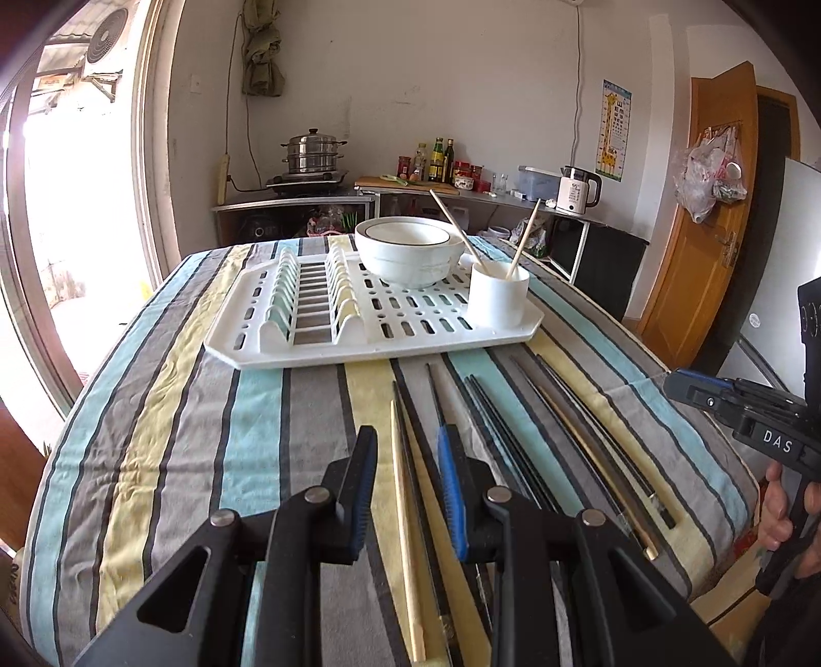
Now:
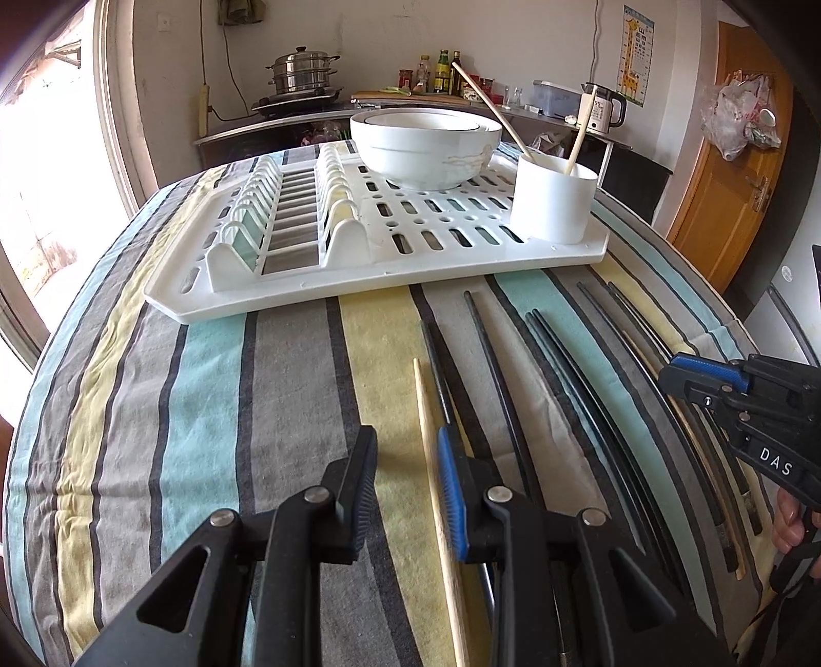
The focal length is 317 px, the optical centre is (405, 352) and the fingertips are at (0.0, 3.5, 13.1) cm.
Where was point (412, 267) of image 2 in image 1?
[392, 347]
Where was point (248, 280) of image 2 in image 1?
[285, 348]
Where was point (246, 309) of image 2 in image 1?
[283, 366]
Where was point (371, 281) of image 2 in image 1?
[365, 355]
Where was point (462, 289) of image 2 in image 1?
[424, 362]
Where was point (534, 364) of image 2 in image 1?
[466, 409]
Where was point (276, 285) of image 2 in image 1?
[303, 353]
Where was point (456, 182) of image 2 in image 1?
[431, 282]
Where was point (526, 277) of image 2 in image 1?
[471, 354]
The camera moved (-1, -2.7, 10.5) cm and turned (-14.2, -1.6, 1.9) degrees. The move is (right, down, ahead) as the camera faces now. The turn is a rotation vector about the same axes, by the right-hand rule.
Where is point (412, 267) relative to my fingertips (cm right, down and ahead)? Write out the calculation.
Same point in image 1: (392, 347)
Lens distortion: small
Corrected for the turn = (392, 347) rotated by (14.2, 1.6, -1.9) degrees = (399, 267)
Shift in x = 399 - 412 = -13 px
Pixels from centre = 399 - 405 = -6 px
Depth = (focal length · move right - pixels from centre · move ahead) / shift = (317 · (-1) - (-6) · 10.5) / (-13) = (-317 - (-63)) / (-13) = -254 / (-13) = 19.5 cm
Right of the camera ≈ 0.4 cm
Down from the camera ≈ -5.4 cm
From the fingertips = (right, down, depth) - fingertips = (0.4, -5.4, 19.5) - (0.0, 3.5, 13.1) = (0.4, -8.9, 6.4) cm
Is that point where the fingertips would close? no
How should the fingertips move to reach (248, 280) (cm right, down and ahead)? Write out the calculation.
Same point in image 1: (285, 348)
Lens distortion: too large to triangulate
Depth by eye ≈ 17.8 cm
Right of the camera ≈ -9.9 cm
Down from the camera ≈ -4.6 cm
From the fingertips = (right, down, depth) - fingertips = (-9.9, -4.6, 17.8) - (0.0, 3.5, 13.1) = (-9.9, -8.1, 4.7) cm
Is that point where the fingertips would close? no
